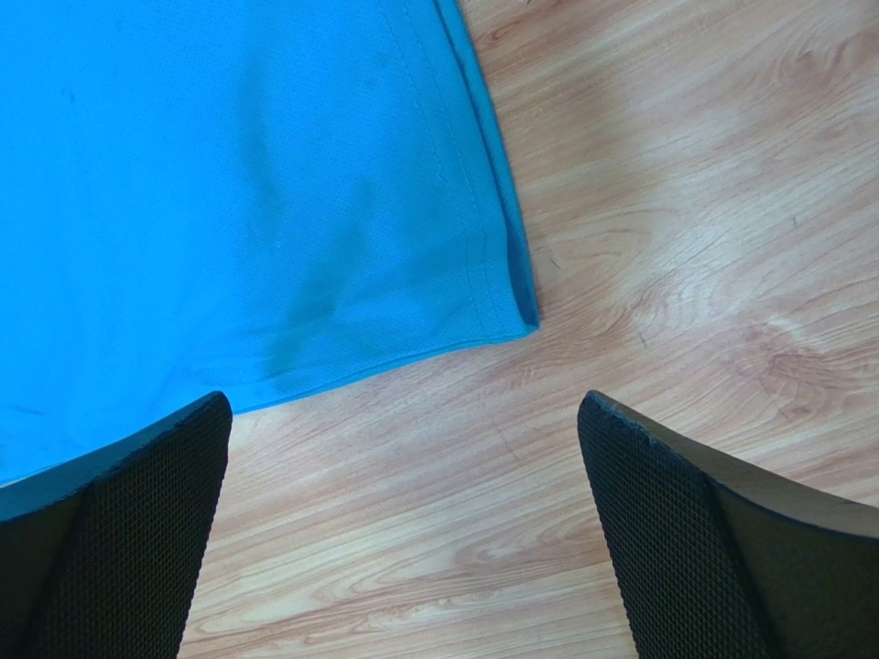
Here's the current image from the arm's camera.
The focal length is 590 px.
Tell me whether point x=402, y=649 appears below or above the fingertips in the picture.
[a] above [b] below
b
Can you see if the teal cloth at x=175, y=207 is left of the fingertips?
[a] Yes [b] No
a
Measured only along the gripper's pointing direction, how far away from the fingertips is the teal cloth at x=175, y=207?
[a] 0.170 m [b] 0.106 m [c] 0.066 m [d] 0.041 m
b
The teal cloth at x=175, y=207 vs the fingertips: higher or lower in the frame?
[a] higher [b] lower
a
